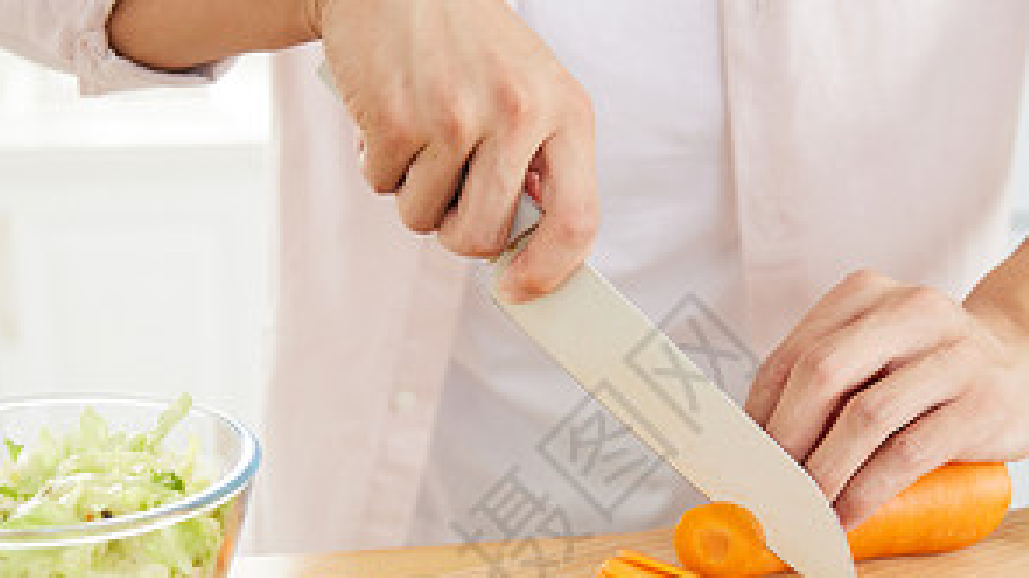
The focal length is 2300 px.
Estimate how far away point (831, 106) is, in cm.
114.4
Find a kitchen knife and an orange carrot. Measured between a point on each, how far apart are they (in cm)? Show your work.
Kitchen knife: pixel (677, 408), depth ~ 99.5 cm
Orange carrot: pixel (936, 513), depth ~ 106.2 cm
Offset in the image plane ~ 13.1 cm
Depth offset = 106.2 - 99.5 = 6.7 cm
Straight-line distance = sqrt(offset in the image plane**2 + depth offset**2) = sqrt(13.1**2 + 6.7**2) = 14.7 cm
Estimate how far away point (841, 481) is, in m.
1.021
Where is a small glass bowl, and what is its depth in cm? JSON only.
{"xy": [75, 565], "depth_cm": 88.7}
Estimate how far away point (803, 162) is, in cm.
114.4
